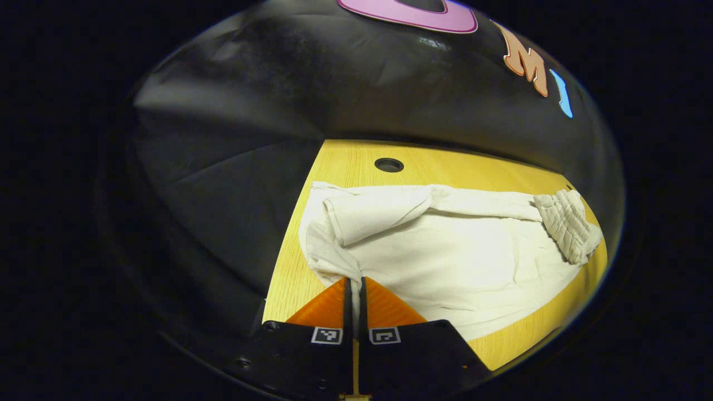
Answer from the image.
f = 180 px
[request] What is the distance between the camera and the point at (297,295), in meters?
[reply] 0.138 m
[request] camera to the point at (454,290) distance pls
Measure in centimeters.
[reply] 12.8 cm
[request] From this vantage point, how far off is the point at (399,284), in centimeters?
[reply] 14.1 cm
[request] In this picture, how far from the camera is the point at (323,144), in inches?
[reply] 15.5 in
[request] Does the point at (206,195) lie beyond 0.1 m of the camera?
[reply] yes
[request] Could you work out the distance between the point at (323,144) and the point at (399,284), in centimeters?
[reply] 36.8 cm
